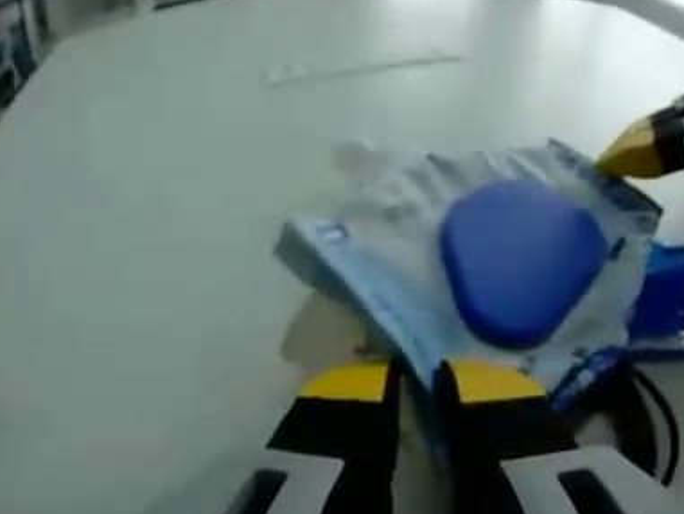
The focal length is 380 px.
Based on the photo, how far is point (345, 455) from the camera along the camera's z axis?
0.076 m

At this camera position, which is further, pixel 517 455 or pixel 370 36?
pixel 370 36

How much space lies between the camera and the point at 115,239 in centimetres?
25.7

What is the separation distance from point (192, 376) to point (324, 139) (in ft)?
0.768

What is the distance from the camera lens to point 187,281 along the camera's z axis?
236mm

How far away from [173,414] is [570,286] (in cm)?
20.7

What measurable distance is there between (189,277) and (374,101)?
0.270m

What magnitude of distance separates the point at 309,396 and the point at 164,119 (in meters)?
0.375

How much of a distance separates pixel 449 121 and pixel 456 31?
35.8 centimetres

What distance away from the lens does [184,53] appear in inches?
19.85

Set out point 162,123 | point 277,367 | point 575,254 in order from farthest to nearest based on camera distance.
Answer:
point 162,123 > point 277,367 > point 575,254

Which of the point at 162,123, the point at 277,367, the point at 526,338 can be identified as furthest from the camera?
the point at 162,123

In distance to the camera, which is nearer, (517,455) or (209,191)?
(517,455)

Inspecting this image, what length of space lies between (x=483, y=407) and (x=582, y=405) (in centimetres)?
13.5

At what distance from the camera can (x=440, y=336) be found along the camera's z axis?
5.03 inches

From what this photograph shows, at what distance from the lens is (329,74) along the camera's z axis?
0.432 meters

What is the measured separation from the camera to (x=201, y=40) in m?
0.542

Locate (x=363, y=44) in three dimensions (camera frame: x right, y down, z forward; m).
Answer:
(0.022, -0.317, 0.510)

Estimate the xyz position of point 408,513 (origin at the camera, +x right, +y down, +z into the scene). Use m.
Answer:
(0.023, 0.121, 0.147)

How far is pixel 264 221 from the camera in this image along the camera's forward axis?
26.9 centimetres

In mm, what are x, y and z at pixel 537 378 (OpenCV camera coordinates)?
(72, 49, 127)

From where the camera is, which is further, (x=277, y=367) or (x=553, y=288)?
(x=277, y=367)

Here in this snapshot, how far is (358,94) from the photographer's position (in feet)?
1.304
